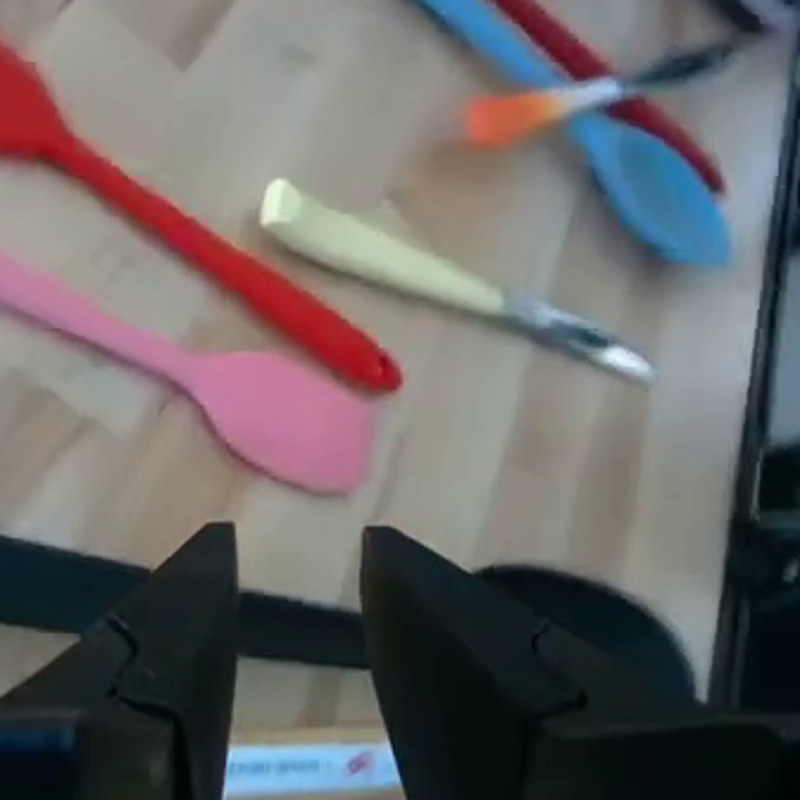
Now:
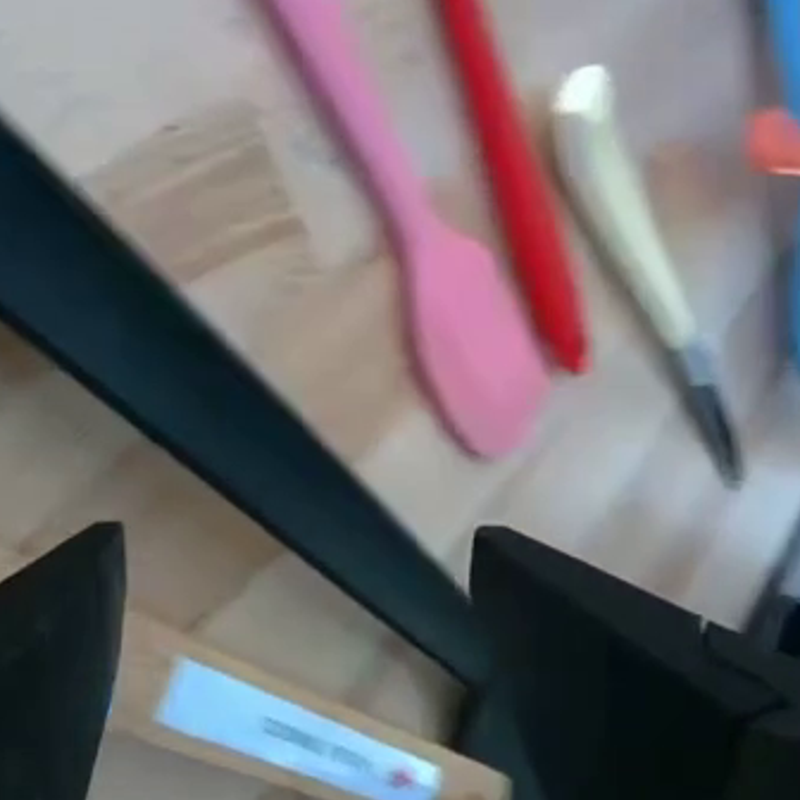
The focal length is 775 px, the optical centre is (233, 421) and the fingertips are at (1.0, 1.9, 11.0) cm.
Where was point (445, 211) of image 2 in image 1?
[206, 345]
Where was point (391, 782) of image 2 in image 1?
[350, 770]
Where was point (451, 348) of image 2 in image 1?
[256, 438]
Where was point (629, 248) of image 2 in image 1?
[398, 277]
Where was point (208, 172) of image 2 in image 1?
[7, 425]
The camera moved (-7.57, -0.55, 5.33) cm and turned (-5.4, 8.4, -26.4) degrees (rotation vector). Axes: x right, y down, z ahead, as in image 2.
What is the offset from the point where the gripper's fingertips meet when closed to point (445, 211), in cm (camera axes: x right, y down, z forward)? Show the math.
Match in image 1: (206, 345)
Lens distortion: small
Without the rotation = (206, 345) rotated by (5.4, -8.4, 26.4) degrees = (148, 241)
Shift in x = 148 - 445 = -297 px
Pixels from centre = 148 - 233 = -85 px
Depth = (focal length * move right - pixels from centre * move ahead) / shift = (775 * (-7.57) - (-85) * 5.33) / (-297) = (-5866.75 - (-453.05)) / (-297) = -5413.7 / (-297) = 18.2 cm
Right of the camera = (x - centre x) * depth / focal length = (445 - 233) * 18.2 / 775 = 5.0 cm
Down from the camera = (y - centre y) * depth / focal length = (211 - 421) * 18.2 / 775 = -4.9 cm
Offset = (right, down, depth) - fingertips = (5.0, -4.9, 18.2) - (1.0, 1.9, 11.0) = (4.0, -6.8, 7.2) cm
If I closed now, would that point be between the fingertips? no
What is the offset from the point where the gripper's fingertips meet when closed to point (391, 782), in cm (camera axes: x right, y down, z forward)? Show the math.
Match in image 1: (350, 770)
Lens distortion: small
Without the rotation = (350, 770) rotated by (5.4, -8.4, 26.4) degrees = (92, 678)
Shift in x = 92 - 391 = -299 px
Pixels from centre = 92 - 233 = -141 px
Depth = (focal length * move right - pixels from centre * move ahead) / shift = (775 * (-7.57) - (-141) * 5.33) / (-299) = (-5866.75 - (-751.53)) / (-299) = -5115.22 / (-299) = 17.1 cm
Right of the camera = (x - centre x) * depth / focal length = (391 - 233) * 17.1 / 775 = 3.5 cm
Down from the camera = (y - centre y) * depth / focal length = (782 - 421) * 17.1 / 775 = 8.0 cm
Offset = (right, down, depth) - fingertips = (3.5, 8.0, 17.1) - (1.0, 1.9, 11.0) = (2.5, 6.1, 6.1) cm
If I closed now, would that point be between the fingertips? no
